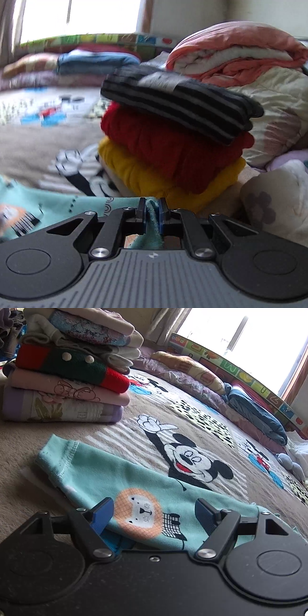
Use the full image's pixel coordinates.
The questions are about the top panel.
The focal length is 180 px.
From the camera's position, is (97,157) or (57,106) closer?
(97,157)

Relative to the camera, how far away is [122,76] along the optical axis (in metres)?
0.189

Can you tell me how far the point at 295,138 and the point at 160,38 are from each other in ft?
4.456

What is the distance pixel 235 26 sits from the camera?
483 millimetres

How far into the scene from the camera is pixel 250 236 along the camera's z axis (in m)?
0.060

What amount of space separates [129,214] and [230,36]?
661 millimetres

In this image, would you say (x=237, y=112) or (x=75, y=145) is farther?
(x=75, y=145)

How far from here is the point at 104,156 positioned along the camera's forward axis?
0.251 meters

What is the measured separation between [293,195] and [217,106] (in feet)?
0.515

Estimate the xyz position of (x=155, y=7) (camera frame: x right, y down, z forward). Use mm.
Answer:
(17, -1287, 1156)

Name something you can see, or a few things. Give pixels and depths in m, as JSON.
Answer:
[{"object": "stacked sweaters", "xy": [173, 142], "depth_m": 0.163}]

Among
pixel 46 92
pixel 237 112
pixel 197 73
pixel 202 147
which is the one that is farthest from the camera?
pixel 46 92

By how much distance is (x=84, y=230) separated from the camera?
68 millimetres

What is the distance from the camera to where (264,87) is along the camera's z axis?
0.453 metres

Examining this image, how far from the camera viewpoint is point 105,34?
1.211 meters

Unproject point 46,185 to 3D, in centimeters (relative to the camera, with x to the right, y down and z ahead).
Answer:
(-18.7, 5.4, 26.1)

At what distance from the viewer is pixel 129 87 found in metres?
0.180

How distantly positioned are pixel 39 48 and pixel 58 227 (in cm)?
177.6
